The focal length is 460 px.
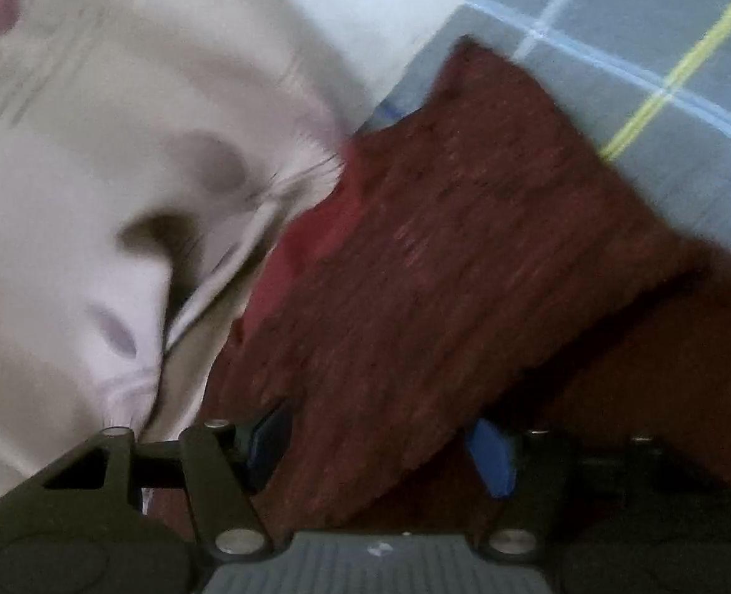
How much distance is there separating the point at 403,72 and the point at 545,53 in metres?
0.155

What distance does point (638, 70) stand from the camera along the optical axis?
16.0cm

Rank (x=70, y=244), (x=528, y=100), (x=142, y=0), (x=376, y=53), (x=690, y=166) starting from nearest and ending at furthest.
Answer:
(x=690, y=166) → (x=528, y=100) → (x=142, y=0) → (x=376, y=53) → (x=70, y=244)

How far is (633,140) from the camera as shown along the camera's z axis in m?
0.155

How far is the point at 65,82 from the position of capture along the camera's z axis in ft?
0.935

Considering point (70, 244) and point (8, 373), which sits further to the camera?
point (8, 373)

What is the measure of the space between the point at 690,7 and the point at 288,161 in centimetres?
30.3

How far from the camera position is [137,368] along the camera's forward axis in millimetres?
484

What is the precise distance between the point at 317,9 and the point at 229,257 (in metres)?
0.228

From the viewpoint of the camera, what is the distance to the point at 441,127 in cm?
21.7

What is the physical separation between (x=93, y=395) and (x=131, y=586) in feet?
1.901

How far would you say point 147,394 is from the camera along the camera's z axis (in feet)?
1.601

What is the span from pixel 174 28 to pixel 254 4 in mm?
58

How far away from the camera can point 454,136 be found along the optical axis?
0.206 meters

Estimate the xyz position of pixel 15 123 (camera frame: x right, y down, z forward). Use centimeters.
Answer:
(-26.4, -13.0, 25.7)

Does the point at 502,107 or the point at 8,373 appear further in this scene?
the point at 8,373

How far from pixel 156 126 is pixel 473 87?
25.3 cm

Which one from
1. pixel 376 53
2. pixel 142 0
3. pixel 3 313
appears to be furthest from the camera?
pixel 3 313

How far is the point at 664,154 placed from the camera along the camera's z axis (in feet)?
0.464

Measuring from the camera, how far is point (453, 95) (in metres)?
0.223

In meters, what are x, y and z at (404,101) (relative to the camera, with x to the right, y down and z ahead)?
(0.028, -0.139, 0.309)

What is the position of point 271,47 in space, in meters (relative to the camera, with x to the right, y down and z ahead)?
(-0.065, -0.170, 0.280)

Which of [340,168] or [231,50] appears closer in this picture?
[231,50]
